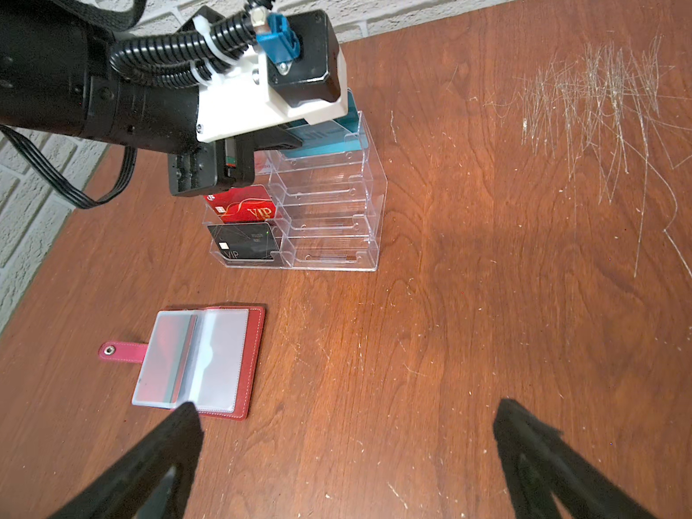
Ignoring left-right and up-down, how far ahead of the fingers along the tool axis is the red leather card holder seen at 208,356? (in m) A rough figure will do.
~0.18 m.
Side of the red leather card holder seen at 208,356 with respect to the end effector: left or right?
Left.
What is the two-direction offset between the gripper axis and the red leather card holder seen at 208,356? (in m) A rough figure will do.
Left: 0.14 m, down: 0.15 m.
